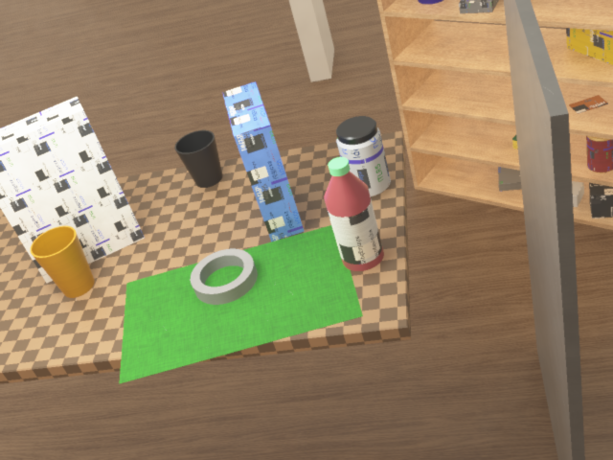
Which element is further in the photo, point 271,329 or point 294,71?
point 294,71

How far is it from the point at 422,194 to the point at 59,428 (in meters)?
1.266

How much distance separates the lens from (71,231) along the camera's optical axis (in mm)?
1355

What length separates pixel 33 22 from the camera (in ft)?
15.382

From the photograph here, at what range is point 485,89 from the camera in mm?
2279

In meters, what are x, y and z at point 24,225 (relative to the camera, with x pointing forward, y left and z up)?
(1.353, 0.483, 0.007)

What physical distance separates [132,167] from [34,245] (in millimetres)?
1760

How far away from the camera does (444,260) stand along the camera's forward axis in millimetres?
2228

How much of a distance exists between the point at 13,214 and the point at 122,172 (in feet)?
5.736

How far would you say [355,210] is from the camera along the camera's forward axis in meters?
1.171

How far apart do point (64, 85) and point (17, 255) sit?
8.262 ft

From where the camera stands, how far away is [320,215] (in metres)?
1.384

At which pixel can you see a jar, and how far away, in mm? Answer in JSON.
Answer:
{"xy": [364, 152], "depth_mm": 1325}

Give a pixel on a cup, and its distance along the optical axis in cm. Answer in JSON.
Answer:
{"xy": [65, 262], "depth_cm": 131.7}

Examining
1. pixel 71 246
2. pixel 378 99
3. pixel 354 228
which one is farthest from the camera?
pixel 378 99

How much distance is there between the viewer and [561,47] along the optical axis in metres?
2.062

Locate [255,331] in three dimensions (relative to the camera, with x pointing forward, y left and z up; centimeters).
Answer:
(119.8, 7.8, -15.3)

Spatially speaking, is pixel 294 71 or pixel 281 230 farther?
pixel 294 71

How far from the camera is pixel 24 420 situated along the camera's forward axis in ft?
7.040
